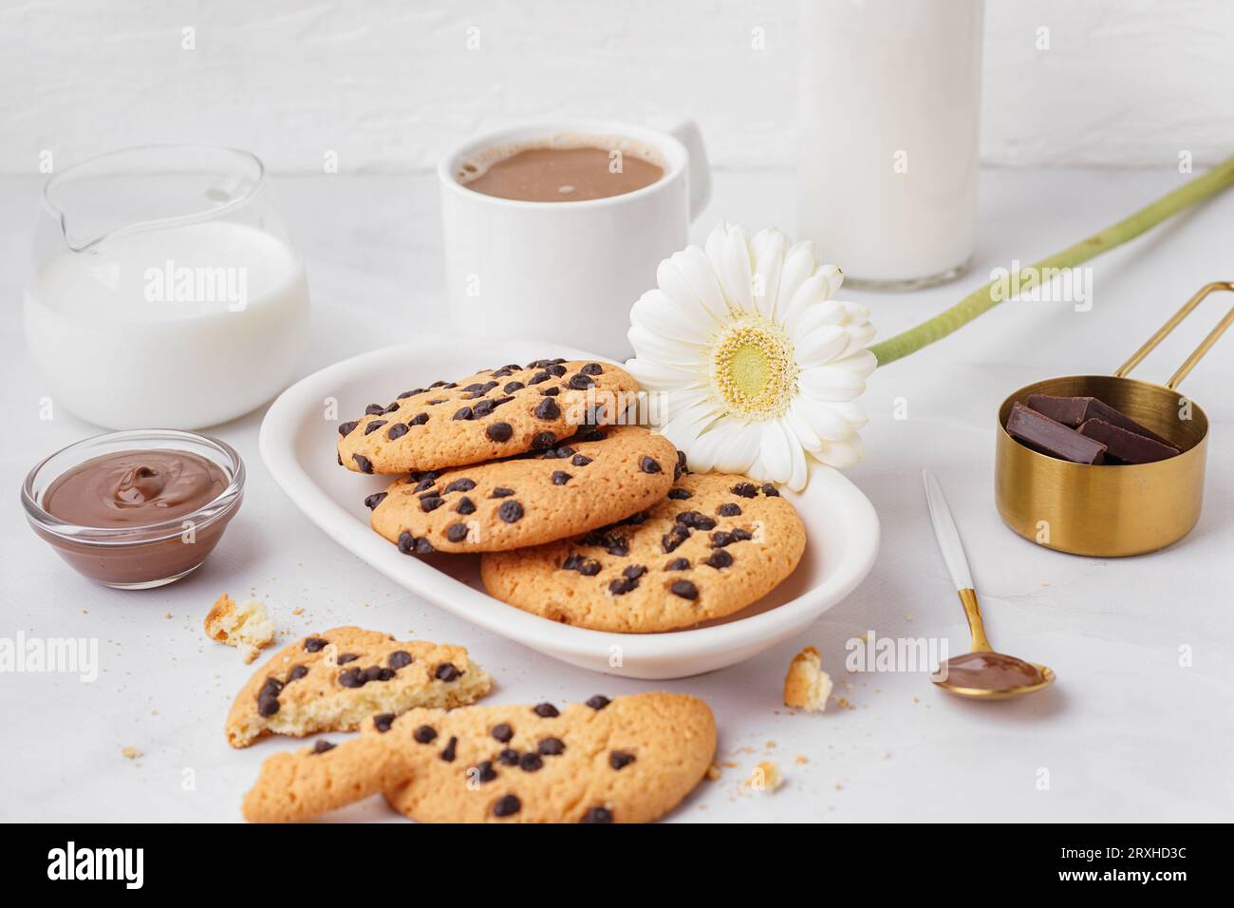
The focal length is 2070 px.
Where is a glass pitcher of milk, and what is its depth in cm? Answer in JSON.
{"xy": [163, 290], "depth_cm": 74.9}
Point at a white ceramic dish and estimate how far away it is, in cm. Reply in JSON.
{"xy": [458, 577], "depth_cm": 64.8}
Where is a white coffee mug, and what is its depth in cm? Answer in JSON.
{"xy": [568, 241], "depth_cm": 75.5}
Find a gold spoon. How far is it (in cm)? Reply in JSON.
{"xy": [983, 657], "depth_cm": 61.4}
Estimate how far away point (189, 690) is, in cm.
62.5
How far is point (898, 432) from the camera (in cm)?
75.5
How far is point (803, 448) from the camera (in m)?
0.669
